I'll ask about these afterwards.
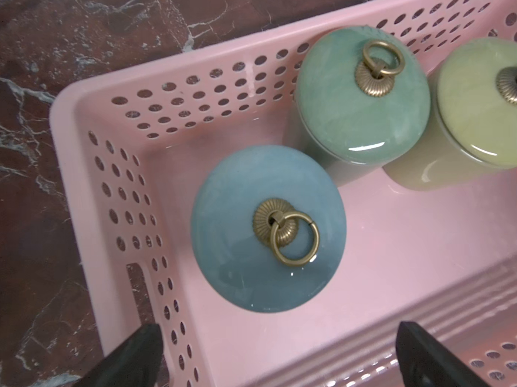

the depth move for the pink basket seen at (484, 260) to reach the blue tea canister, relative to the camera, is closer
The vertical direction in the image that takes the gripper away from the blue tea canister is down.
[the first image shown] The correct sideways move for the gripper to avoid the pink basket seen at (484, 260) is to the left.
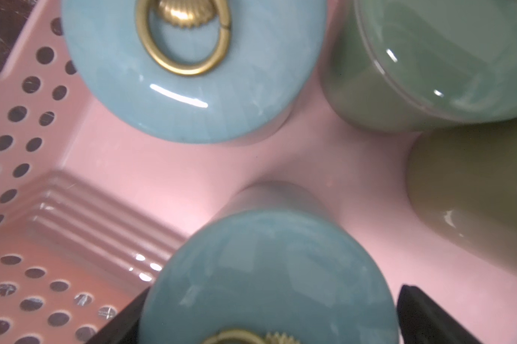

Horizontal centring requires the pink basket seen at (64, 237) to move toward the right.
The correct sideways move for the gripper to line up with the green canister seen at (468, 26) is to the right.
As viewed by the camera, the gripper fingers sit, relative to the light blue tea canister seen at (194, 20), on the right.
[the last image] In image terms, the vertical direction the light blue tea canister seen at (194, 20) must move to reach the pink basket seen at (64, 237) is down.
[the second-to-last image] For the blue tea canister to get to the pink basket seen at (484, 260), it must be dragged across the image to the right.
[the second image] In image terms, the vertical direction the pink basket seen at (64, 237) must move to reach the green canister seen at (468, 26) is up.
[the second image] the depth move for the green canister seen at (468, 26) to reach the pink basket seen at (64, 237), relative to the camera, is farther
